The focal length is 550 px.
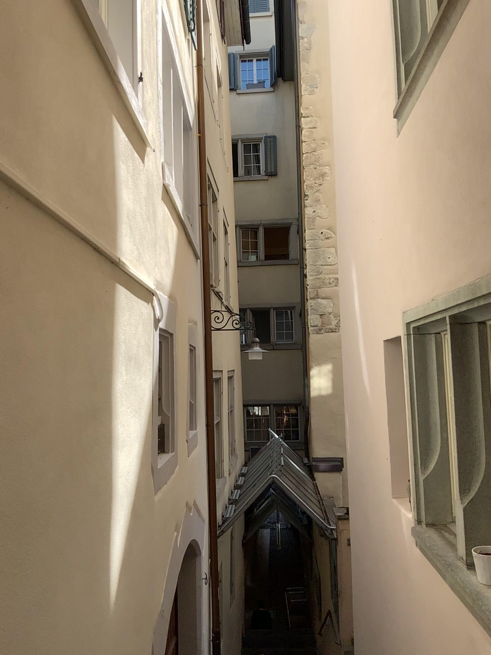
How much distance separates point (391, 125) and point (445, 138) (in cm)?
117

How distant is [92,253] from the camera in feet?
7.52

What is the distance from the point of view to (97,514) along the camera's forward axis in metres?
2.33

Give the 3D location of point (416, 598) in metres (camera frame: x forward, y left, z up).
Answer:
(3.30, -1.03, -1.65)

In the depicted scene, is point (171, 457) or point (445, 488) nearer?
point (445, 488)

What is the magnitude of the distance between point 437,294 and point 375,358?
76.6 inches

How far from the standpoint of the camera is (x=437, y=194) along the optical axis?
273 centimetres

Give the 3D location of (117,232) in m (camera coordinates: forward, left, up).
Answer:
(2.69, 0.64, 0.46)

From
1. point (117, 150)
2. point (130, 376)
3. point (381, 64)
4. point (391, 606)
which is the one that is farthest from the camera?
point (381, 64)

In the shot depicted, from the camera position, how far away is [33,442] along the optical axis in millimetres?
1693

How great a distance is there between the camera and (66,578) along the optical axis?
6.36ft

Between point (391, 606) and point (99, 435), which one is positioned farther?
point (391, 606)

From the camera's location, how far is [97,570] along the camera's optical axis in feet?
7.56

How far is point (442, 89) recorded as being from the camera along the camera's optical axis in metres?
2.58

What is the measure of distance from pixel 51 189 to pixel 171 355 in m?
2.79

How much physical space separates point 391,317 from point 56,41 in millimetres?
2746

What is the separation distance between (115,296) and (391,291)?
2.03 metres

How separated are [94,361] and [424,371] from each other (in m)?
1.88

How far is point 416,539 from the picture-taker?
336cm

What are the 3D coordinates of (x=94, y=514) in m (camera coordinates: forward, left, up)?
(2.29, 0.64, -0.79)

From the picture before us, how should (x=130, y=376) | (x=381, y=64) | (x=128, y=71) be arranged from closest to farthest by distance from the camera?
(x=130, y=376)
(x=128, y=71)
(x=381, y=64)

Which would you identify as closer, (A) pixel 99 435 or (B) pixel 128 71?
(A) pixel 99 435

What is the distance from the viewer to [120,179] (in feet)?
9.33
